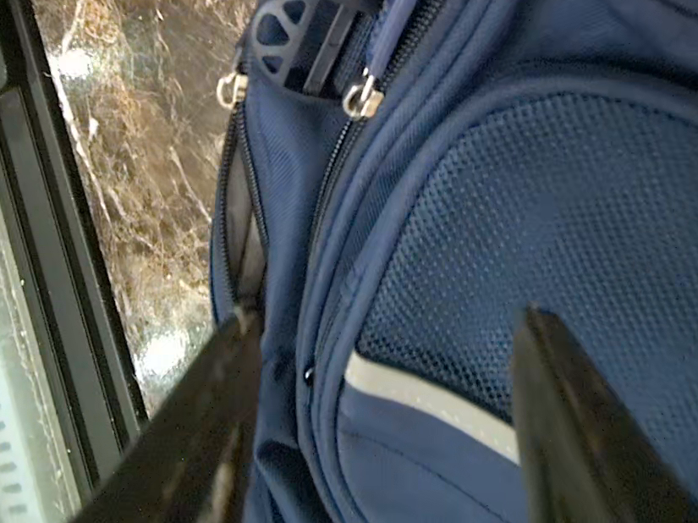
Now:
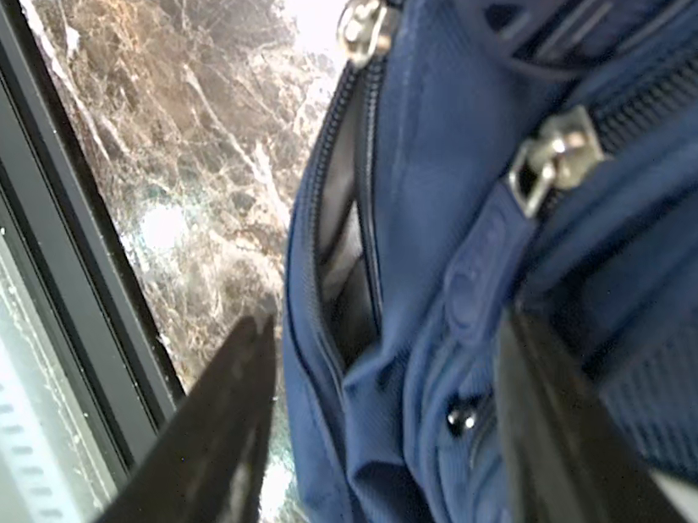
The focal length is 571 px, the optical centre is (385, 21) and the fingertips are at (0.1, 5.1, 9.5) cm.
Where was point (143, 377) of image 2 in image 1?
[118, 412]
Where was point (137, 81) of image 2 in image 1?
[136, 159]
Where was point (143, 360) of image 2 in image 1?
[120, 397]
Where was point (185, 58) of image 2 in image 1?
[171, 142]
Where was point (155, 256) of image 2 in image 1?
[137, 303]
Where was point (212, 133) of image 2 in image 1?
[186, 199]
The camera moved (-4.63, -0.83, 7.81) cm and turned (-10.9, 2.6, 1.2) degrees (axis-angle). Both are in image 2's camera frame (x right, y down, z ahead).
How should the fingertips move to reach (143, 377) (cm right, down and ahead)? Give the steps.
Match in image 1: (118, 412)
Lens distortion: small
Without the rotation = (118, 412) rotated by (10.9, -2.6, -1.2) degrees = (122, 280)
Shift in y = 280 - 377 = -97 px
Pixels from centre = 280 - 21 = 259 px
Depth = (focal length * move down - pixels from centre * move ahead) / shift = (571 * (-0.83) - 259 * 7.81) / (-97) = (-473.93 - 2022.79) / (-97) = -2496.72 / (-97) = 25.7 cm
Right of the camera ~ -10.9 cm
Down from the camera ~ 15.0 cm
Offset = (right, down, depth) - fingertips = (-10.9, 15.0, 25.7) - (0.1, 5.1, 9.5) = (-11.0, 9.9, 16.2) cm
Is that point where the fingertips would close? no
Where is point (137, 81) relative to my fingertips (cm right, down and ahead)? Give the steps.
Match in image 1: (136, 159)
Lens distortion: small, but non-square pixels can throw off triangulation
Depth ~ 21.9 cm
Right of the camera = (x - centre x) * depth / focal length = (137 - 385) * 21.9 / 571 = -9.5 cm
Down from the camera = (y - centre y) * depth / focal length = (81 - 21) * 21.9 / 571 = 2.3 cm
Offset = (right, down, depth) - fingertips = (-9.5, 2.3, 21.9) - (0.1, 5.1, 9.5) = (-9.6, -2.8, 12.4) cm
Is that point where the fingertips would close? no
